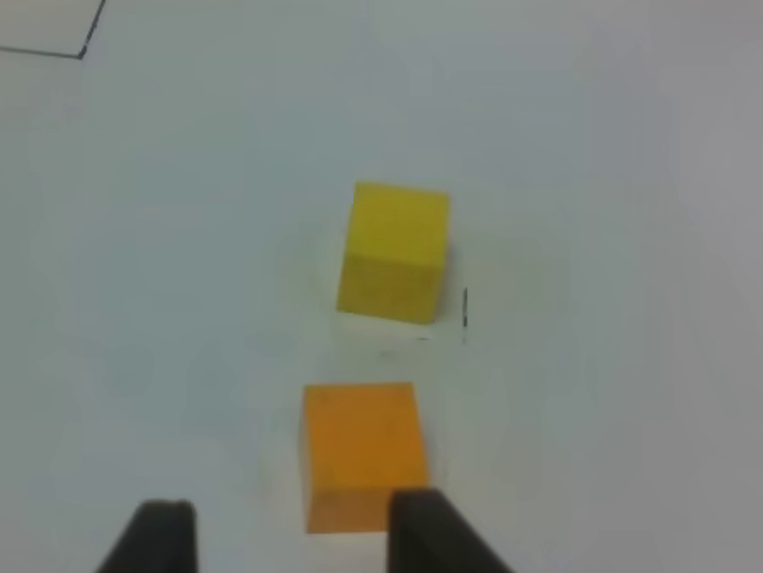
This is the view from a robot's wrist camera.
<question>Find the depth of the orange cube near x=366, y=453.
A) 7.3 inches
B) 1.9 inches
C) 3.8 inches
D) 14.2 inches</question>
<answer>D</answer>
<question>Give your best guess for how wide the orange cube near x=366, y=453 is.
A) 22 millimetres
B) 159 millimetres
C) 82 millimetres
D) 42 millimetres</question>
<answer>D</answer>
